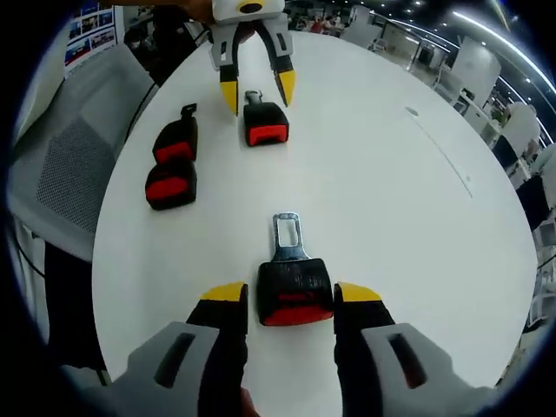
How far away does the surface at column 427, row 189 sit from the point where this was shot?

21.3 cm

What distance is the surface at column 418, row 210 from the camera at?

19.0 cm

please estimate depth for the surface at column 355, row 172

20.9 cm

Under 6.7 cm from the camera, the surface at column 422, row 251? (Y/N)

N

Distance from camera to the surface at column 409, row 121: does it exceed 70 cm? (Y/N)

N

